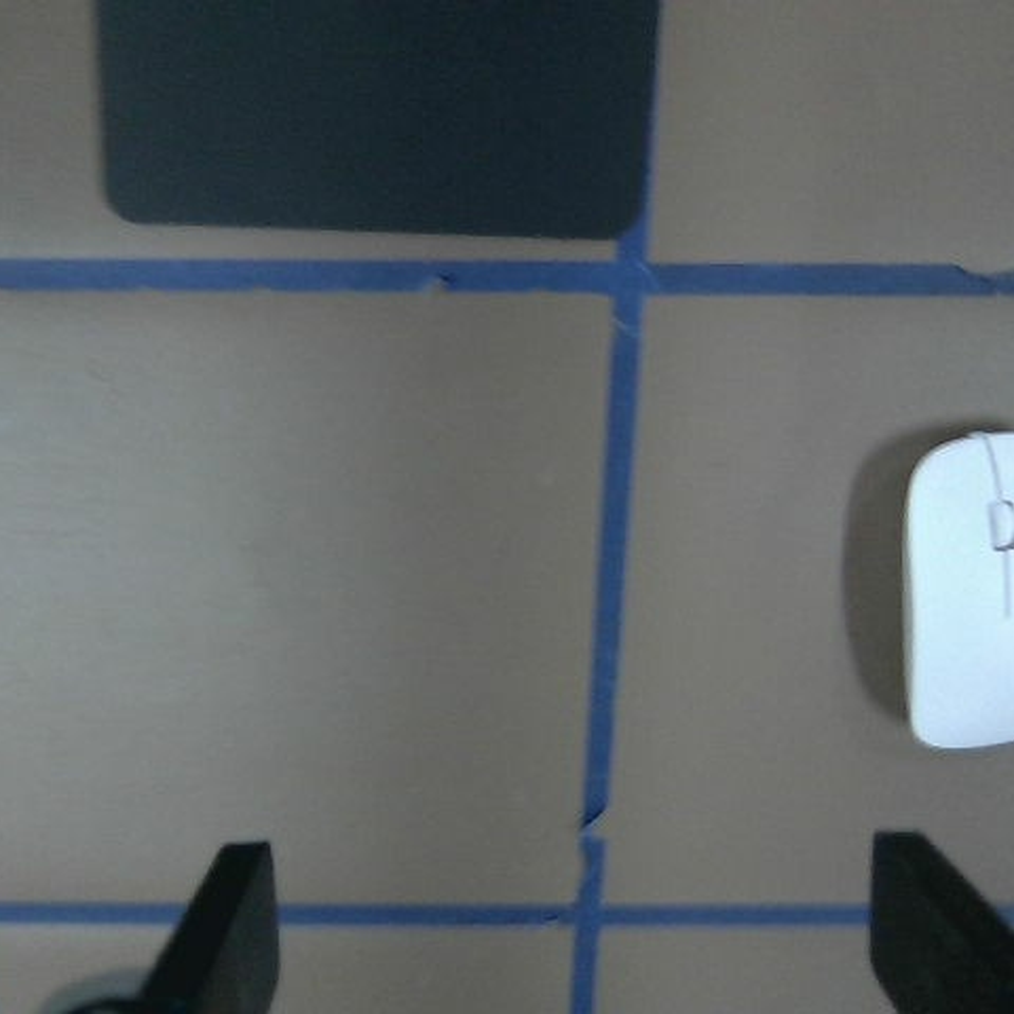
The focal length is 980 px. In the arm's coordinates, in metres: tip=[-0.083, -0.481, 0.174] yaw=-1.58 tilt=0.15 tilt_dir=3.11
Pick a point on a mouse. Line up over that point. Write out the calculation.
Mouse: pixel (993, 512)
Going straight down, the gripper lands at: (532, 555)
Gap right in the picture ~ 0.147 m
Gap up in the picture ~ 0.018 m
Picture right, in the arm's axes = (cos(yaw), sin(yaw)) = (cos(-1.58), sin(-1.58)) = (-0.009, -1.000)
Picture up, in the arm's axes = (-sin(yaw), cos(yaw)) = (1.000, -0.009)
Move = gap right * picture right + gap up * picture up = 0.147 * (-0.009, -1.000) + 0.018 * (1.000, -0.009) = (0.017, -0.147) m
Target = tip + move = (-0.083, -0.481) + (0.017, -0.147) = (-0.066, -0.628) m
Distance to move = sqrt(0.017**2 + (-0.147)**2) = 0.148 m
Lined up before moving (within 0.02 m)? 0.148 >= 0.02, so no
